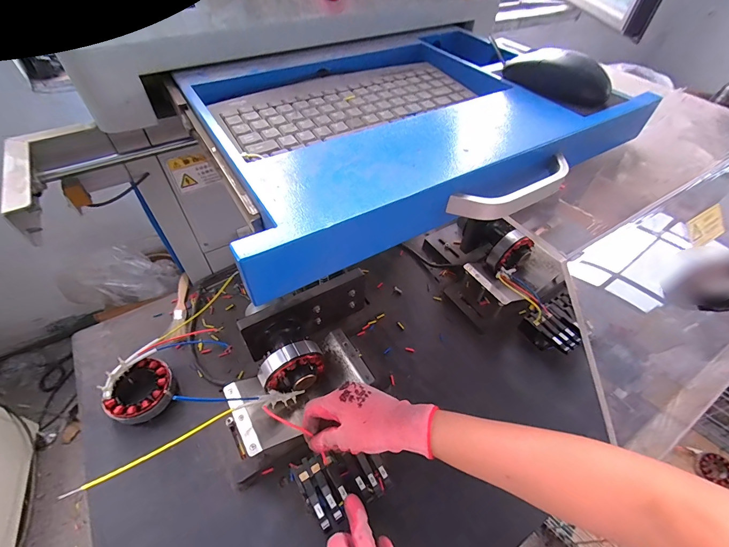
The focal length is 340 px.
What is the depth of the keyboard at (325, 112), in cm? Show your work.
Opposite edges: (228, 138), (452, 78)
Actual size ≈ 26.1 cm
Size in the image = √((452 − 228)² + (138 − 78)²) = 232 px
Distance from the camera = focal length × actual size / size in the image = 340 × 26.1 / 232 = 38.2 cm
